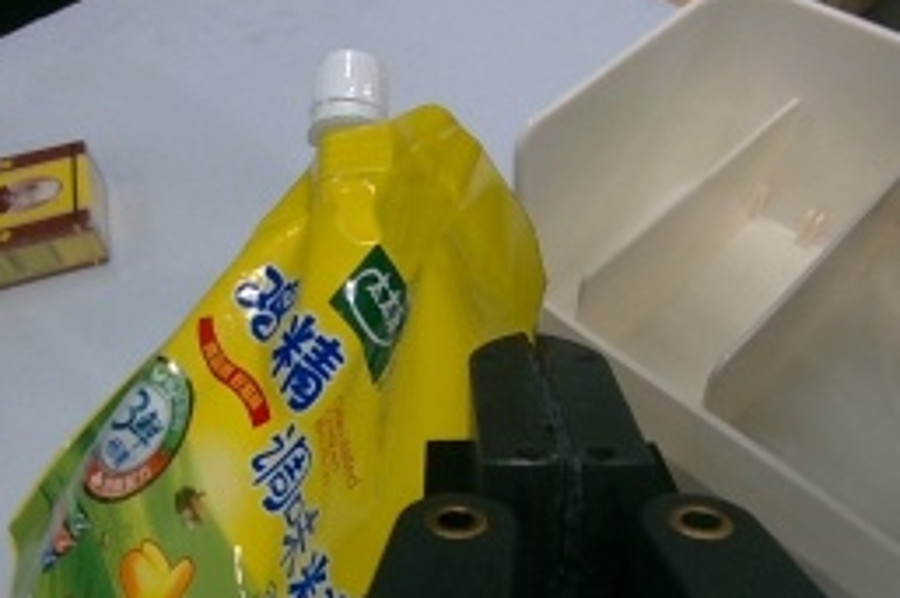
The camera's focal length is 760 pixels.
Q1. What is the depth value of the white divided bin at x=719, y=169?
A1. 25.8 centimetres

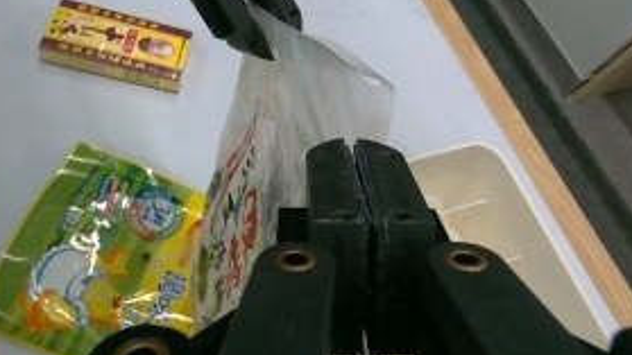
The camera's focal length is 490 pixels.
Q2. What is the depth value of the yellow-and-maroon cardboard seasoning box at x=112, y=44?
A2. 43.3 centimetres

